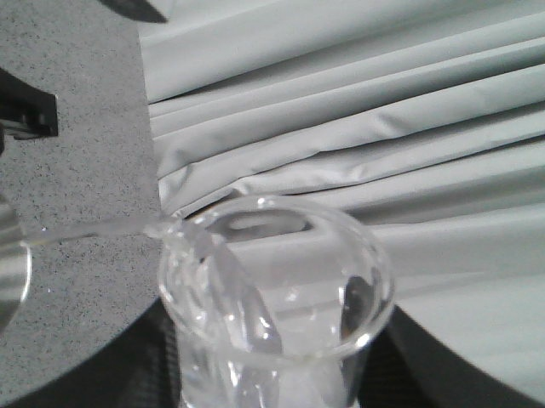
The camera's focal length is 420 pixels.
the depth at the point at column 421, row 357? Give it in metres. Digits only.
0.077
In three-dimensional space, how far apart are the point at column 351, row 349 and the point at column 332, row 314? Give it in metres. Digits only.
0.012
Report the point-to-point distance between the point at column 206, row 382 and the point at column 477, row 217. Give it in metres. Digits only.
0.526
For this image, determine the depth of the point at column 233, row 335. Give it in metres. Digits only.
0.112
From where the camera sits, does the point at column 132, row 138 lie nearer than the point at column 206, row 382?
No.
How far away does the point at column 351, row 349 sit from the point where this was shot? Give it in metres. Digits only.
0.107
